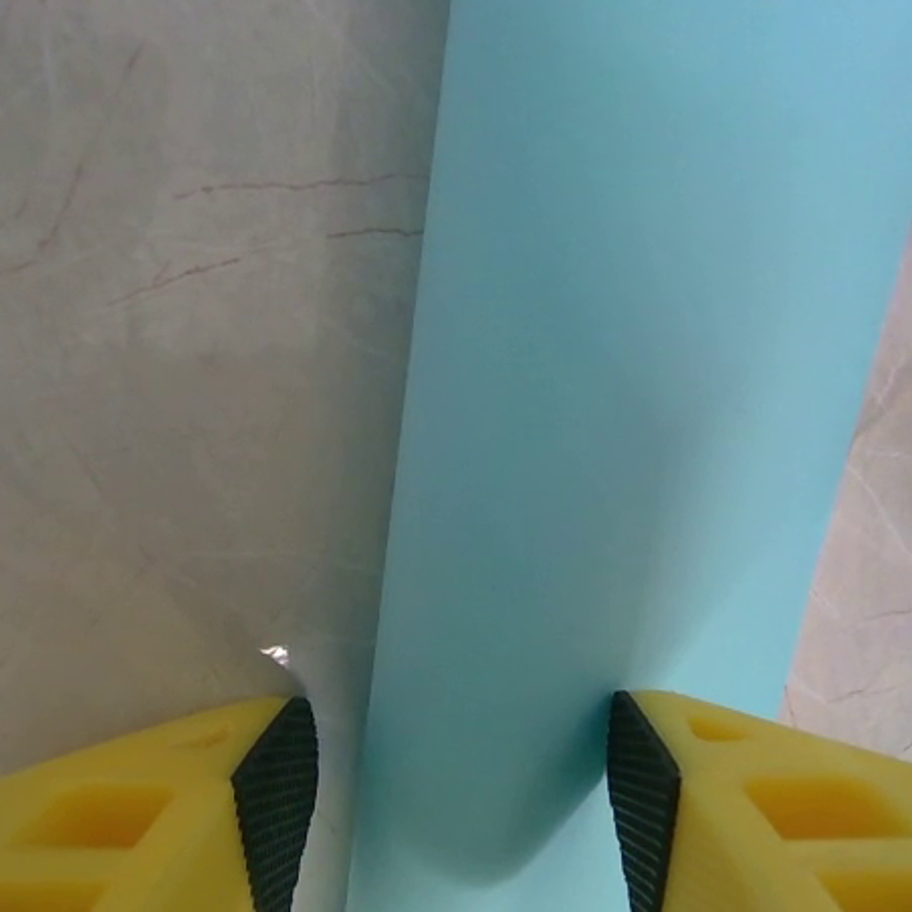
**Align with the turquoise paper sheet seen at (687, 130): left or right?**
right

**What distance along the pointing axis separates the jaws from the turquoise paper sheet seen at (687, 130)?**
about 1.0 in

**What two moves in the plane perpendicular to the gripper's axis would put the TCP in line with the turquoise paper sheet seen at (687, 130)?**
right 1.0 in, up 2.5 in

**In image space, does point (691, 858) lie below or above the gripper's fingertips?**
below

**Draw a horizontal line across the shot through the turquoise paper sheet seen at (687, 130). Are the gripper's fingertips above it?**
no

